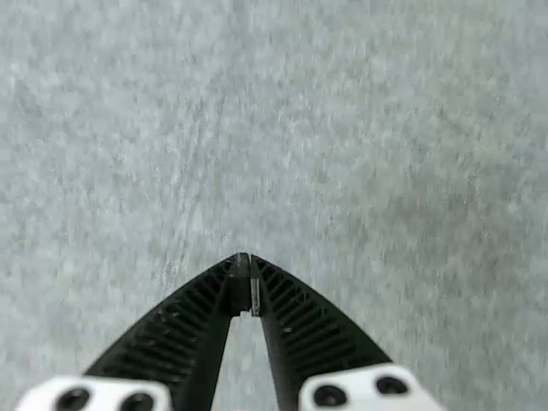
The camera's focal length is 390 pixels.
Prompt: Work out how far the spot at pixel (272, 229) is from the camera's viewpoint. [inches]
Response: 10.8 inches

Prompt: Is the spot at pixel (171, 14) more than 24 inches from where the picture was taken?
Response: No

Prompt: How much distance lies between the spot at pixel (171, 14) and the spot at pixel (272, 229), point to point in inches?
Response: 7.1 inches

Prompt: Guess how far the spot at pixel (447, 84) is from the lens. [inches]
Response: 11.2 inches

